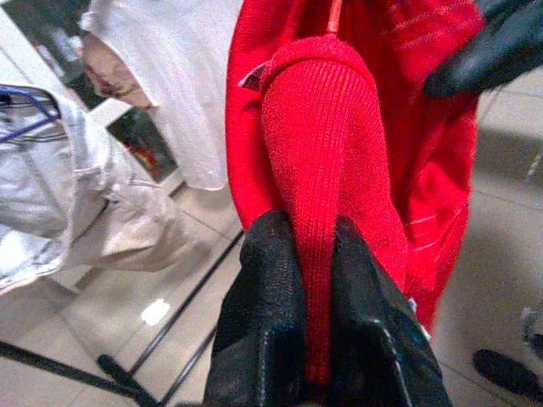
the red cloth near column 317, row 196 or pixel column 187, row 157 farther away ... pixel column 187, row 157
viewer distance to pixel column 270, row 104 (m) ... 0.09
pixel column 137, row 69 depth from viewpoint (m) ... 0.68
